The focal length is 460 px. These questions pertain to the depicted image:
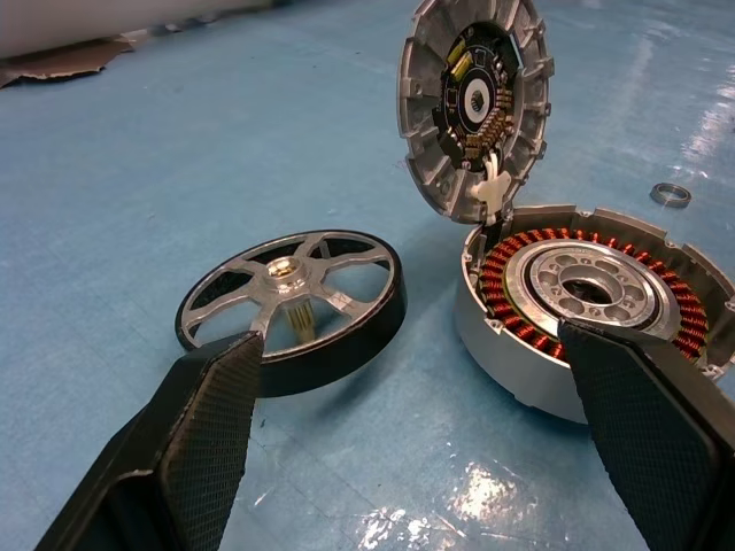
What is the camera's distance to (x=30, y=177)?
0.270 meters

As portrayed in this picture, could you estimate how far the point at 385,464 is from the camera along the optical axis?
14.7 cm

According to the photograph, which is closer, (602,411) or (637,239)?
(602,411)

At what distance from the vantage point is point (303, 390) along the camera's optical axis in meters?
0.140

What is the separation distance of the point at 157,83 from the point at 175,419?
1.260 feet

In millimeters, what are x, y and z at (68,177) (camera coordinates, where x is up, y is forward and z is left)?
(62, 269, 180)

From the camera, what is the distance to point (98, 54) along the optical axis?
417 millimetres

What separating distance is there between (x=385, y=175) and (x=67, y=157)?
0.669 ft

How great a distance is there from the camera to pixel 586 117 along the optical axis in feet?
1.076

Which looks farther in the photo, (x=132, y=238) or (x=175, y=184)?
(x=175, y=184)

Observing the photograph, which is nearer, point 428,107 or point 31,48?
point 428,107

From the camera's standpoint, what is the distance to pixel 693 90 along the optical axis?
1.219 feet

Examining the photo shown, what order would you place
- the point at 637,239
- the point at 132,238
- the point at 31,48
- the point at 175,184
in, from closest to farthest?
the point at 637,239 → the point at 132,238 → the point at 175,184 → the point at 31,48

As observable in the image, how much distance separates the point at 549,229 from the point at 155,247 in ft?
0.607

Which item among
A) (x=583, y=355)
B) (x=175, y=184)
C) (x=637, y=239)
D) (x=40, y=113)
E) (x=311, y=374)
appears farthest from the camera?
(x=40, y=113)

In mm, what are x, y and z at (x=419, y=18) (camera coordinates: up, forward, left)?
(79, 135, -16)

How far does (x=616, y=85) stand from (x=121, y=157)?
0.383 meters

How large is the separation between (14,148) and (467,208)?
0.304 m

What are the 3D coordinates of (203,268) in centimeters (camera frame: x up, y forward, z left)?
(0.5, 21.1, 7.6)

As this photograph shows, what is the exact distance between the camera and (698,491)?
2.45 inches

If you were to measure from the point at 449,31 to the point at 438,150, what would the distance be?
3.9cm

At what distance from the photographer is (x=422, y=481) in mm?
144

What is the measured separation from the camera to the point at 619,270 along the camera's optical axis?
17.1 centimetres
